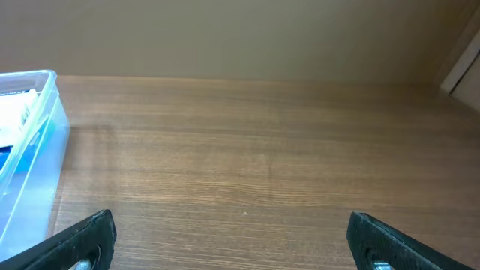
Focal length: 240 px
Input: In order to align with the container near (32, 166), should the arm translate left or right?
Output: Going by the photo, left.
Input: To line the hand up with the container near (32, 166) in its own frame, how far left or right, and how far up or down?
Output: Shift 21.8 cm left and 6.6 cm down.
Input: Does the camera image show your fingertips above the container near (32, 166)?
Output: No.
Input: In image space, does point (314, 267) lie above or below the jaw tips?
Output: In the camera image, point (314, 267) is below the jaw tips.
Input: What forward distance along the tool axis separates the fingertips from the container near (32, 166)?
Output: The container near (32, 166) is 14.4 cm ahead.
